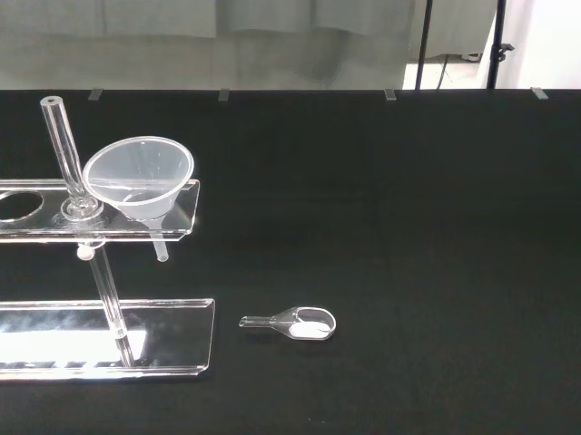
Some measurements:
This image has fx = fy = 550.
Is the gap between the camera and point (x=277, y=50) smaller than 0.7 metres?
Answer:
no
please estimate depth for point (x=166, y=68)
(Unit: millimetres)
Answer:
1242
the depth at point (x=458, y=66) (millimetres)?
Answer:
2136
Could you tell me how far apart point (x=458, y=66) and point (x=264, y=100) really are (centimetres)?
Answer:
135.7
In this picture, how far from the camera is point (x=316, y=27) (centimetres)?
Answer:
119.7
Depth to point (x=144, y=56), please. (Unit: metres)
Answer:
1.220
